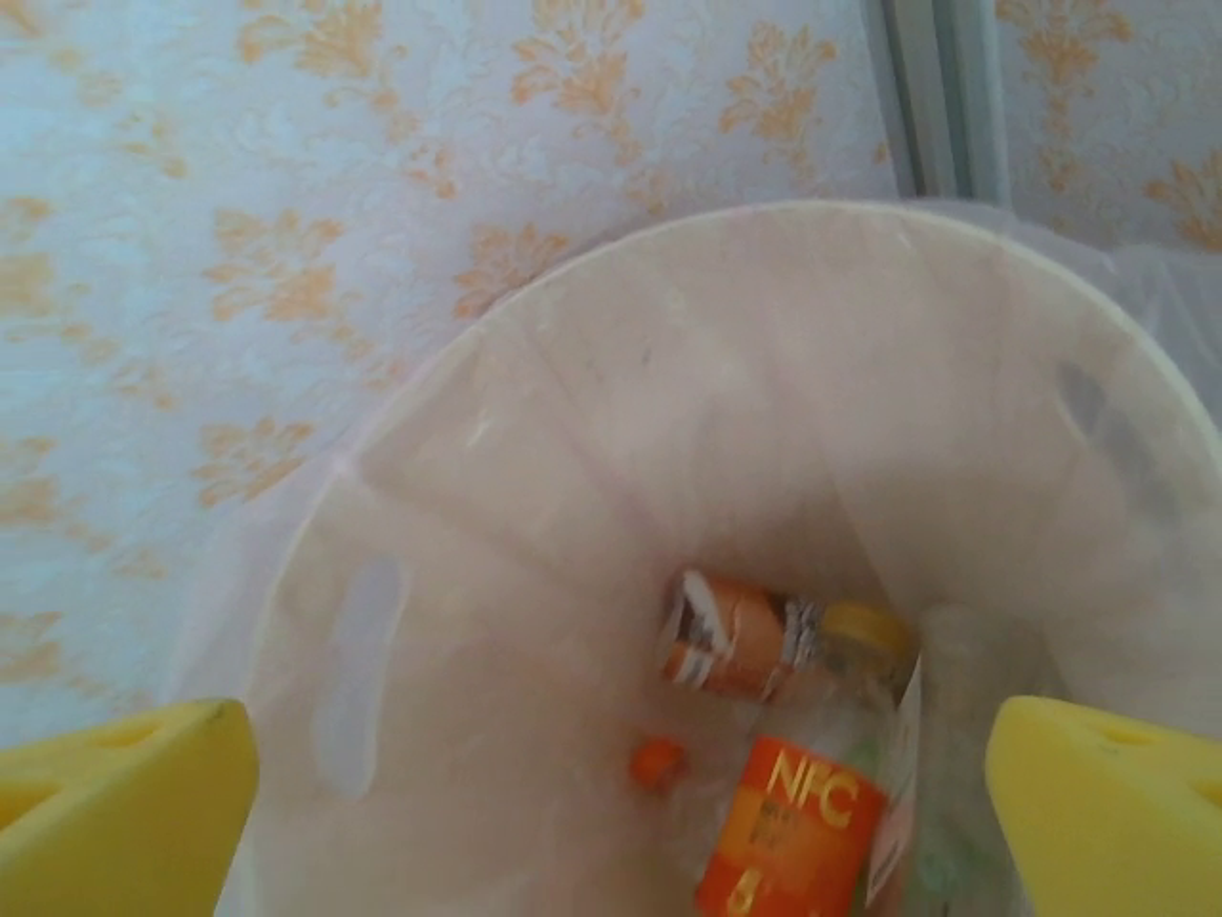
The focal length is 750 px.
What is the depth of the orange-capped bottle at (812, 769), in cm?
30.0
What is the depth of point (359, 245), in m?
0.294
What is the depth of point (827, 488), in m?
0.345
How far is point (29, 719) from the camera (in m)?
0.359
